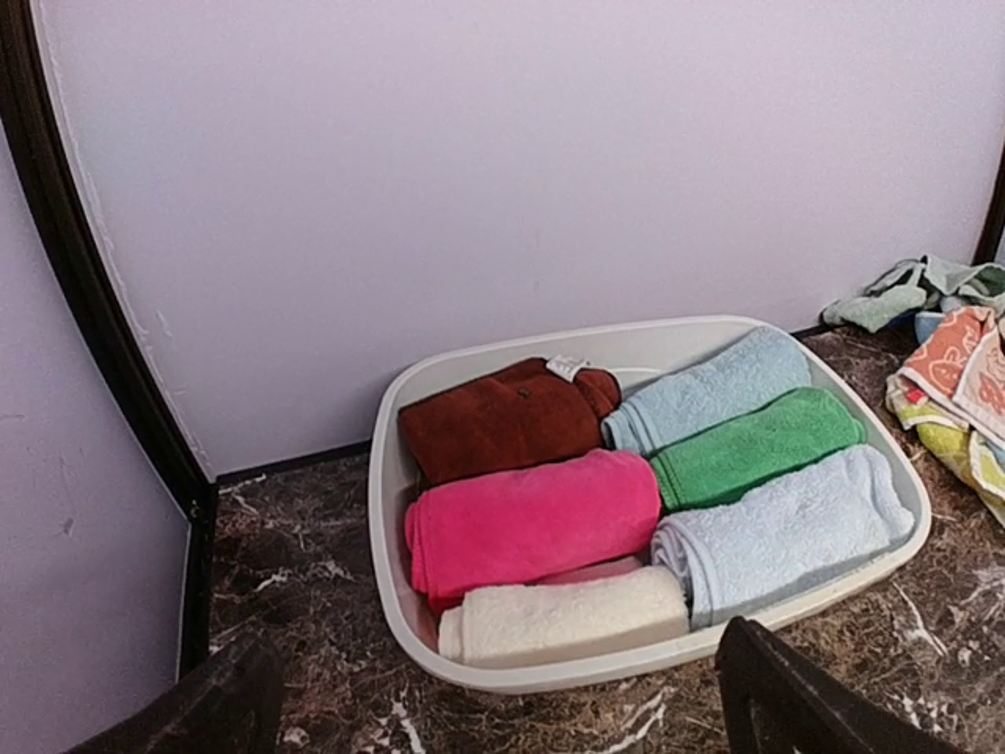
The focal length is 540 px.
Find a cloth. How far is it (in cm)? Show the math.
Pixel: (518, 417)
Opposite edges: (406, 439), (619, 393)
Size in pixels = sqrt((619 - 406)^2 + (439 - 393)^2) = 218 px
Actual size: about 16.7 cm
Distance from the camera = focal length * actual size / size in pixels = 540 * 16.7 / 218 = 41.4 cm
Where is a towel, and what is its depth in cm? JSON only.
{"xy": [818, 522], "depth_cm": 26.6}
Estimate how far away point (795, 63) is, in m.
0.387
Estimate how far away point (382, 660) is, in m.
0.308
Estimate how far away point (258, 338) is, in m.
0.409
